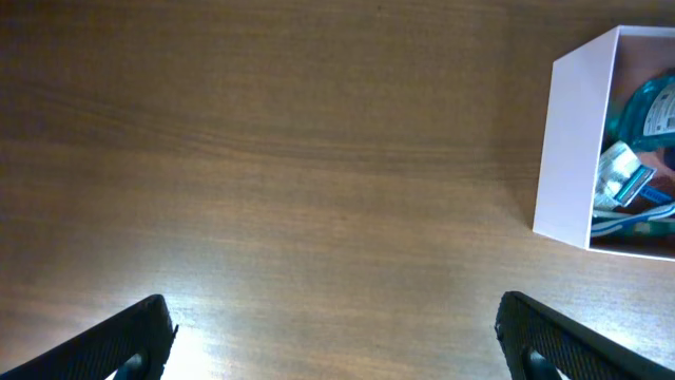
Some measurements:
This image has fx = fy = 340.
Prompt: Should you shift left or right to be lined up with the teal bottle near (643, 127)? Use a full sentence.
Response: With respect to the fingers, the teal bottle near (643, 127) is located on the right.

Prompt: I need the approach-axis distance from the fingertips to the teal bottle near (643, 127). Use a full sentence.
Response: Looking down the gripper's axis, the fingertips are behind the teal bottle near (643, 127) by 10.1 in.

